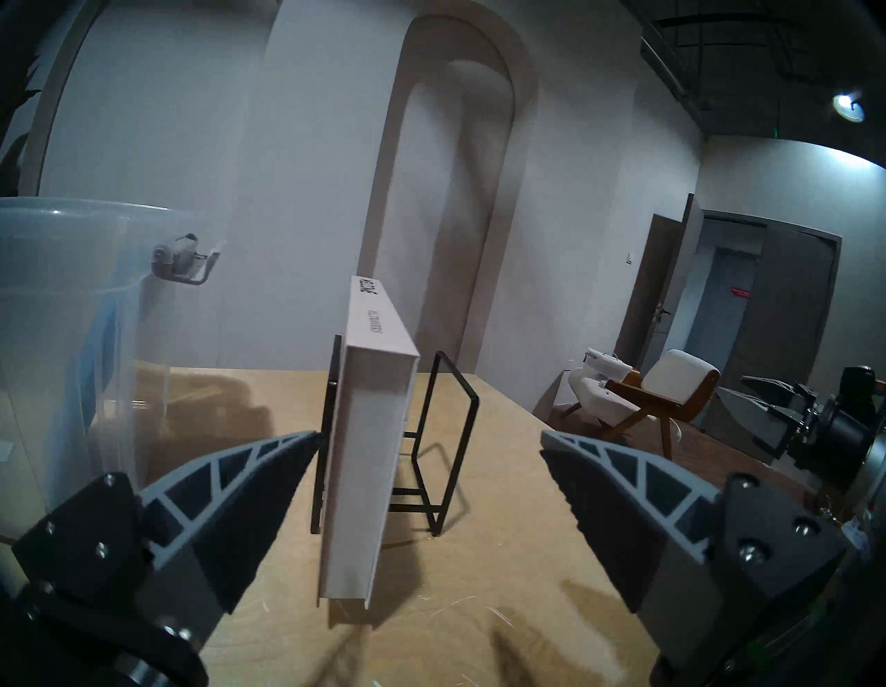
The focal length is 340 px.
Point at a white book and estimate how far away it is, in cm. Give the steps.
Location: (368, 455)
Endpoints: (331, 438), (400, 447)
Size in pixels = √((400 − 331)² + (447 − 438)²) = 70 px
Real size ≈ 3.1 cm
Depth = focal length × real size ÷ size in pixels = 340 × 3.1 ÷ 70 = 15.1 cm
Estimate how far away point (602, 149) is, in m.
1.930
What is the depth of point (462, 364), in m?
2.032
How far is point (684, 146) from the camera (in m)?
2.853
